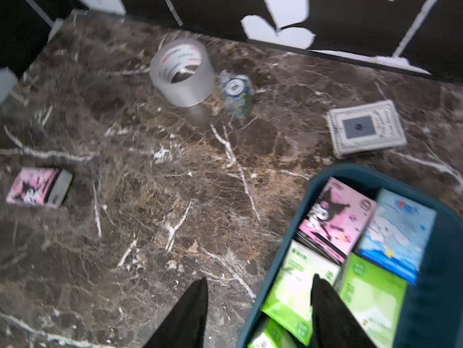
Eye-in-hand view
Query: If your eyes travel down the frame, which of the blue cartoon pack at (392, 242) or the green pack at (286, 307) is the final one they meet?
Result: the green pack
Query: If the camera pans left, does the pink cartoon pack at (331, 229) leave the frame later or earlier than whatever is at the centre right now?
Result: earlier
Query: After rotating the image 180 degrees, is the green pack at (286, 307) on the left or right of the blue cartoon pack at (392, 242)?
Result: right
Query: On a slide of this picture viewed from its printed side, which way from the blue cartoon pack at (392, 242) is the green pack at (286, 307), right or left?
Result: left
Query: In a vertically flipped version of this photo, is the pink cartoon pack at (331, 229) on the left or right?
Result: right
